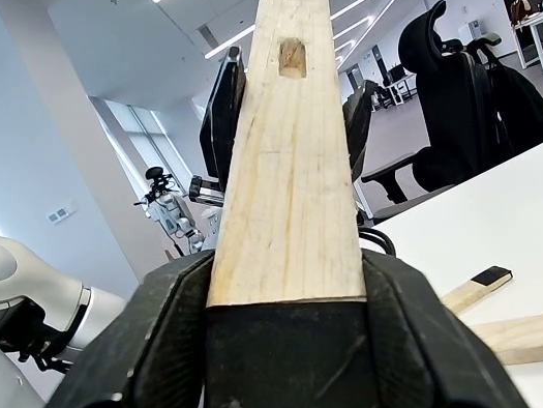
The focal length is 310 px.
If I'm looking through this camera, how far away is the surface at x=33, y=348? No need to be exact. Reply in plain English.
In camera coordinates, the surface at x=33, y=348 has a depth of 275 millimetres.
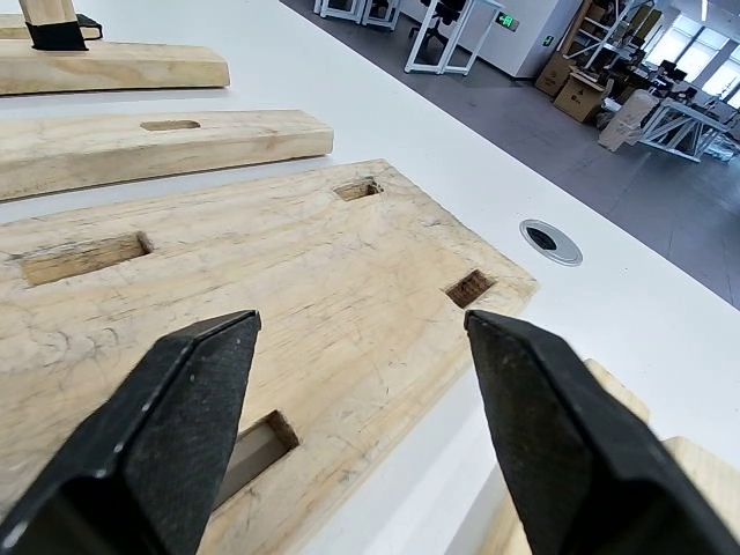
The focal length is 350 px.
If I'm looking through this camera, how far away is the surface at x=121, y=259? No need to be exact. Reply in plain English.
In camera coordinates, the surface at x=121, y=259 has a depth of 141 millimetres.
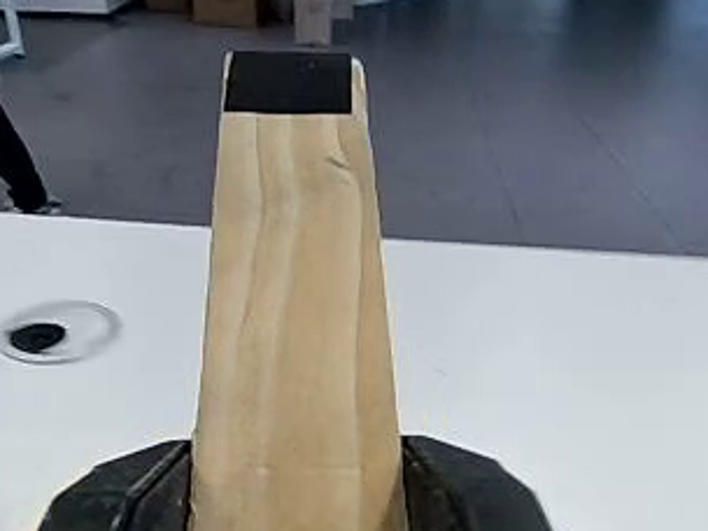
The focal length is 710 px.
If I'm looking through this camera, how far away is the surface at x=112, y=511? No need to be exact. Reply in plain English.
In camera coordinates, the surface at x=112, y=511 has a depth of 68 millimetres.
